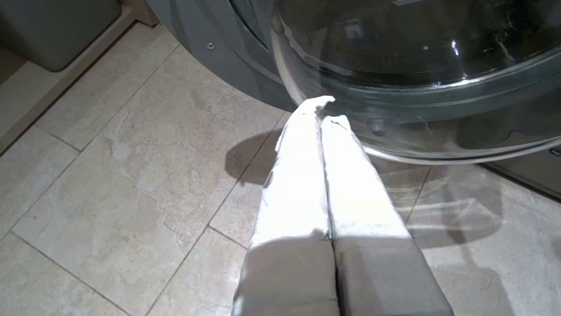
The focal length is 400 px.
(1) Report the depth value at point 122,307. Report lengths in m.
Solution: Looks like 0.687m.
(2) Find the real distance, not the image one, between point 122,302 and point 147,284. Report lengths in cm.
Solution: ~4.8cm
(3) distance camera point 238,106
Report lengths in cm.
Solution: 87.8cm.
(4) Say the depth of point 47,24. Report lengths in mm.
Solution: Depth: 808mm.
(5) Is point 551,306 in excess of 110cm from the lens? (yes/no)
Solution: No.
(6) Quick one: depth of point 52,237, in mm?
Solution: 748mm or so.
